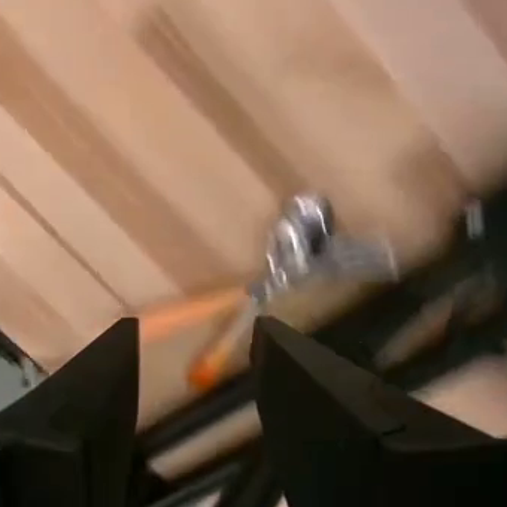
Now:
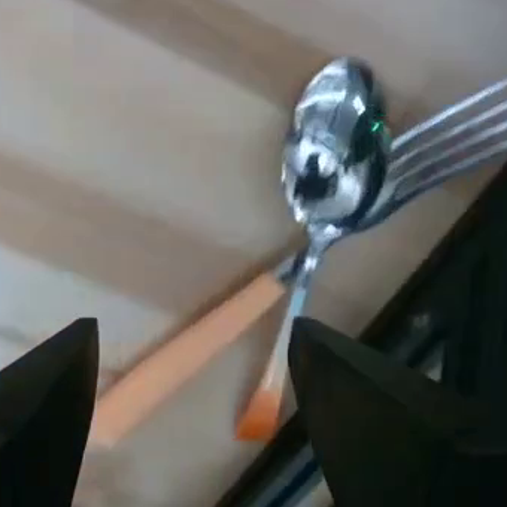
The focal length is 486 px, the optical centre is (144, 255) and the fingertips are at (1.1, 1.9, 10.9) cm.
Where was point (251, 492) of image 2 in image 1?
[180, 417]
